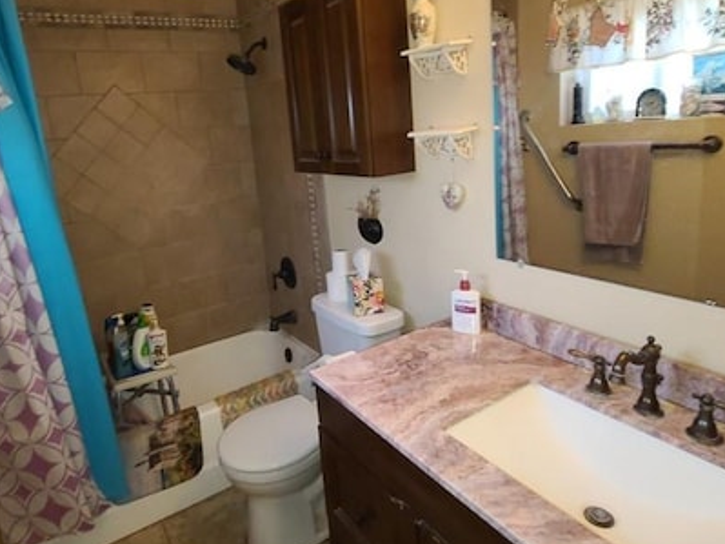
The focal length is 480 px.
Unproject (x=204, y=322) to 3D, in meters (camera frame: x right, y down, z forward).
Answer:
(-0.95, 0.28, 2.80)

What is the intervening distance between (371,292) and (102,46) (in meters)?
1.84

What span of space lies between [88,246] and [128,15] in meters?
1.20

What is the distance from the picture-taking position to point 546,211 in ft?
4.26

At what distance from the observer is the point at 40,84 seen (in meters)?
2.08

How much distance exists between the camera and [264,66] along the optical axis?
237cm

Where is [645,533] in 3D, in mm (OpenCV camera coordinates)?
(505, 463, 974)

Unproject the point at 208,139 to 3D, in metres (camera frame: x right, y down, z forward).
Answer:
(-0.89, -0.76, 2.58)

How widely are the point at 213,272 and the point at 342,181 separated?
1183mm

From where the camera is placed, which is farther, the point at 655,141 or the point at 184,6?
the point at 184,6

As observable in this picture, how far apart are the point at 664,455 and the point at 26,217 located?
1.81 metres

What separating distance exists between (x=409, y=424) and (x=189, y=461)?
1398 millimetres

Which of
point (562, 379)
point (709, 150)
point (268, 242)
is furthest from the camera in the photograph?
point (268, 242)

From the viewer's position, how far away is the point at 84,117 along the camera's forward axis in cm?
222

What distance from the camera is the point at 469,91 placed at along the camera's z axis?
1.39 m

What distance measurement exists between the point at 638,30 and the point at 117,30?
7.50 ft

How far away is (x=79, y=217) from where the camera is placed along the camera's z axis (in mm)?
2314

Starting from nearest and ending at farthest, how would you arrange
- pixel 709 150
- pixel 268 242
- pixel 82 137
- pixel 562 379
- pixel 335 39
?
pixel 709 150, pixel 562 379, pixel 335 39, pixel 82 137, pixel 268 242

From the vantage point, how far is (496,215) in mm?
1415

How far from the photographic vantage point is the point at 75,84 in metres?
2.16

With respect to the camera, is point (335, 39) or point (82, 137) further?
point (82, 137)

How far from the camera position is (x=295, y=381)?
2188mm
